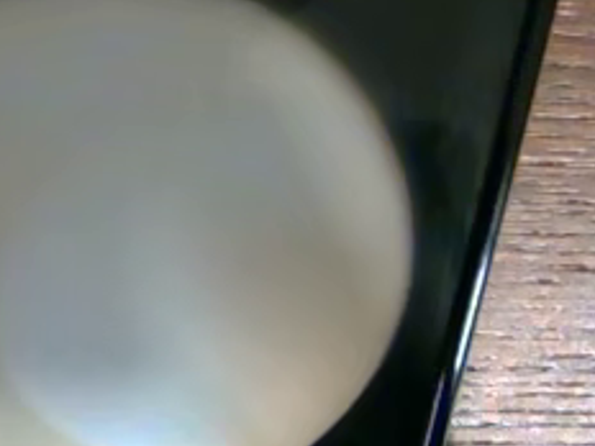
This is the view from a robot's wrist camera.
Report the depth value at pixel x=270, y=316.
8.0 cm
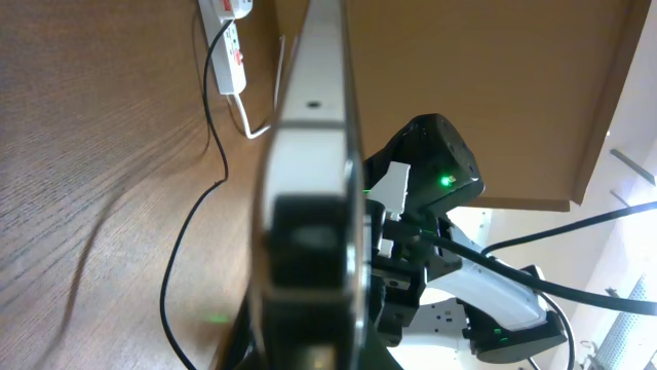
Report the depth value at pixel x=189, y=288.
40.3 cm
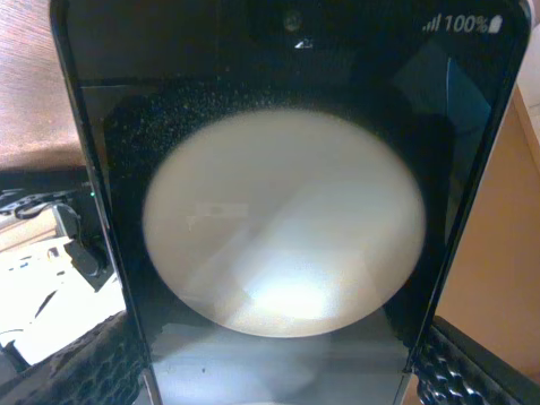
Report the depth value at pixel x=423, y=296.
7.9 cm
